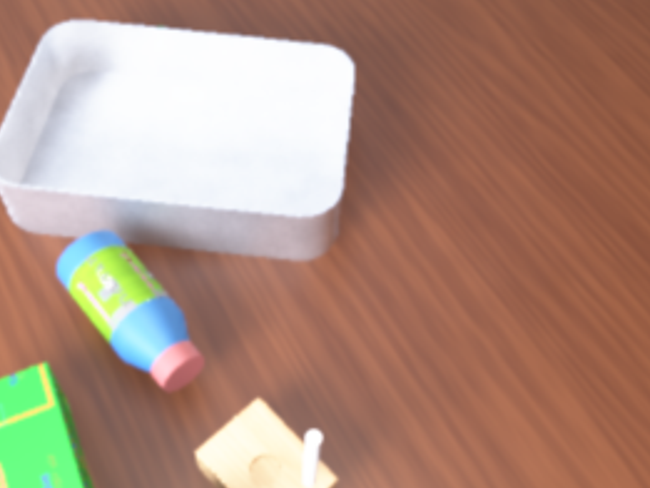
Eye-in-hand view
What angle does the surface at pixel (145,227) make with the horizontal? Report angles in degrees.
90°
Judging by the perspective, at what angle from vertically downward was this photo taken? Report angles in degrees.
34°
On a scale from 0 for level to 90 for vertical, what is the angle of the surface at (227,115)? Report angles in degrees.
0°
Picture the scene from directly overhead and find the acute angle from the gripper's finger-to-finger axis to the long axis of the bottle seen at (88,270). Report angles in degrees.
49°
